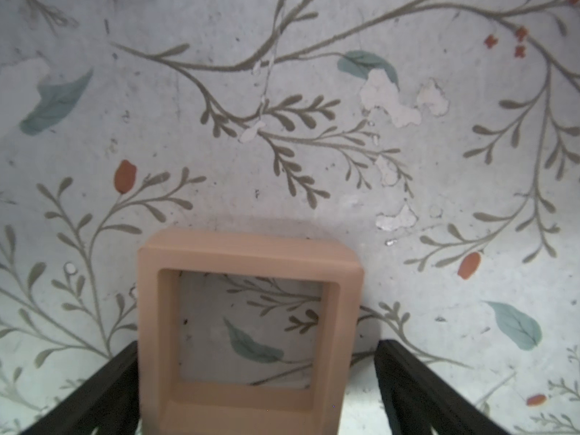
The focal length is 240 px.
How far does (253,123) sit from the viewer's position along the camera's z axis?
83 millimetres

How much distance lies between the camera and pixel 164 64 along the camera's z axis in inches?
3.02

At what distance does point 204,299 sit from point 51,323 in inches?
2.45

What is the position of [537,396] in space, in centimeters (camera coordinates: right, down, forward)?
(10.4, 7.1, 11.3)

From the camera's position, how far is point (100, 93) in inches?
3.01

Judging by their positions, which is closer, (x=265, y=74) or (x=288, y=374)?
(x=265, y=74)

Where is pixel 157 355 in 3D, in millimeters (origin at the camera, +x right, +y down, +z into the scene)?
(-43, 41, 75)

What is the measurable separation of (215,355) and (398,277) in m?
0.078

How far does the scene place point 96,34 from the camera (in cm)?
7.3

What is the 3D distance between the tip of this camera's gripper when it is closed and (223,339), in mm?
19

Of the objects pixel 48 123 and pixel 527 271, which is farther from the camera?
pixel 527 271

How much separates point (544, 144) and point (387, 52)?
0.064 meters

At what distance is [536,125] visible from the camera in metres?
0.091

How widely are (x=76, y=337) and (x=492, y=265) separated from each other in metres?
0.165

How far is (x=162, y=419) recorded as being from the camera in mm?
81

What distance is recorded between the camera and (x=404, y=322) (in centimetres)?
10.1

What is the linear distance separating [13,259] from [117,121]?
6.5 centimetres

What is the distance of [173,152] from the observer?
8.2 cm

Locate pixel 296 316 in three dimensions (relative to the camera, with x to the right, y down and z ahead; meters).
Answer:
(0.002, 0.036, 0.096)

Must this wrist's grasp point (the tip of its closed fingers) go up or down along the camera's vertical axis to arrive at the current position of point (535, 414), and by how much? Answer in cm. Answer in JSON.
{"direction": "down", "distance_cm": 3.0}

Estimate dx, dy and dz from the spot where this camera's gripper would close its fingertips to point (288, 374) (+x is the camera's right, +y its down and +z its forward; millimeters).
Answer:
(7, 11, 5)

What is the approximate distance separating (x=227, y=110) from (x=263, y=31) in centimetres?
2.6

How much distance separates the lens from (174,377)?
9.1 cm

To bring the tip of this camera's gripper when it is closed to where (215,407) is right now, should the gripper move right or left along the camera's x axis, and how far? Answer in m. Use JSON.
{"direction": "left", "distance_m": 0.020}
